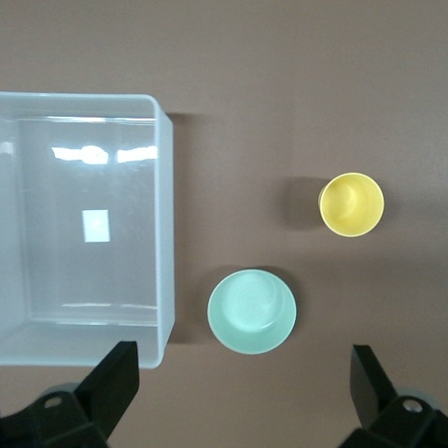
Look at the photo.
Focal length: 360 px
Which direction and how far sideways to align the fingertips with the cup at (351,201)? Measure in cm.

Right 12.7 cm.

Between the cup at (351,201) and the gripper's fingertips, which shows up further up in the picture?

The cup at (351,201).

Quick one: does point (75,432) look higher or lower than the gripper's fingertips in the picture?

Lower.

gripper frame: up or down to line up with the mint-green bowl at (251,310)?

Down.

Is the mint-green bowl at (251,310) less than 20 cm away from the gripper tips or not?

No.

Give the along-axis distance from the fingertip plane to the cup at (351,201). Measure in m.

0.353 m.

